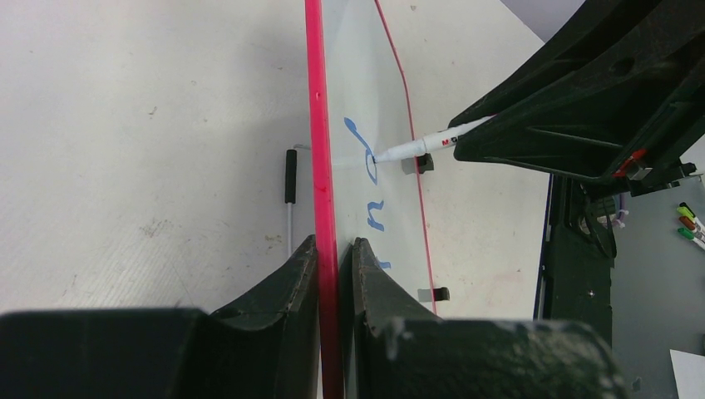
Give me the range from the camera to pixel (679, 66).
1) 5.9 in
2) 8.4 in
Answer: 1
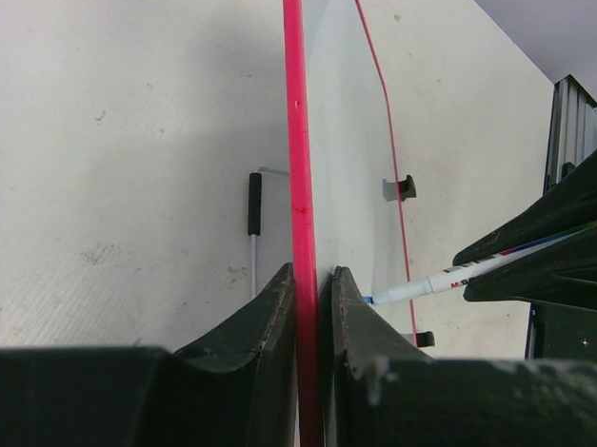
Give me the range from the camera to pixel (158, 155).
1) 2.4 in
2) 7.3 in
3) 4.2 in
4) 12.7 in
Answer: 4
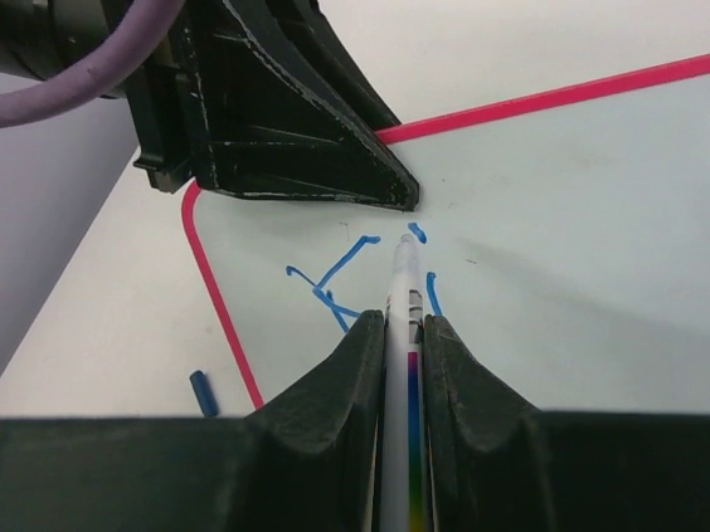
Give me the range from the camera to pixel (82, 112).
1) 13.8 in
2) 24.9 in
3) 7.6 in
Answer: 2
